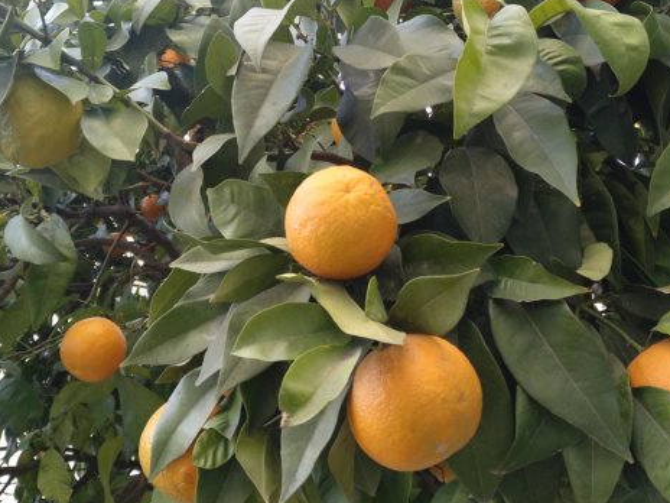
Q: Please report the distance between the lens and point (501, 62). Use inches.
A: 25.6 inches
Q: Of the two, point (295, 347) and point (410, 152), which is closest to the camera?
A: point (295, 347)
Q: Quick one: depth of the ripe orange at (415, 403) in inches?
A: 24.2 inches
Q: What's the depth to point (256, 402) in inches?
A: 27.1 inches
